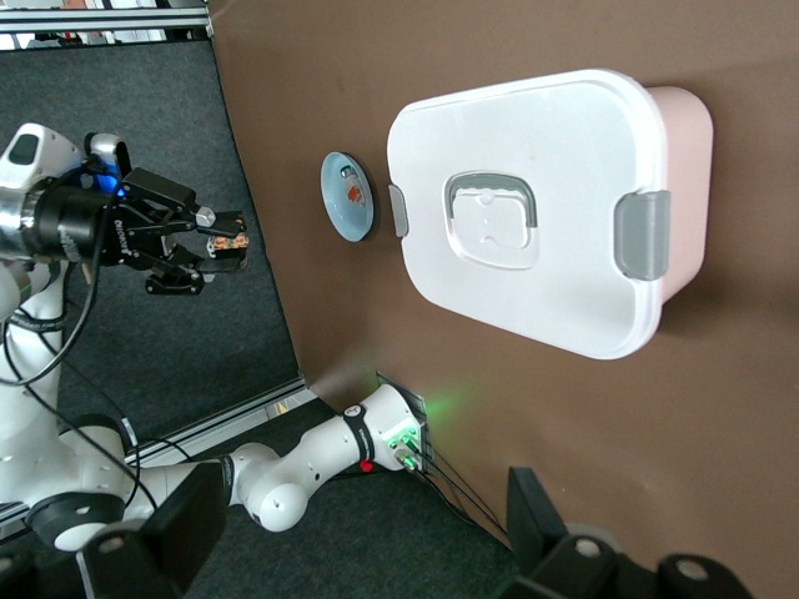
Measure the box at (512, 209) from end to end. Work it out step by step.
True size: about 33.3 cm
Opposite edges: (392, 202), (706, 221)
Size in pixels = sqrt((706 - 392)^2 + (221 - 202)^2) = 315 px
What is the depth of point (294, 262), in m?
1.405
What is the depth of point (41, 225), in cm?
42.9
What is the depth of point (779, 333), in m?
0.438
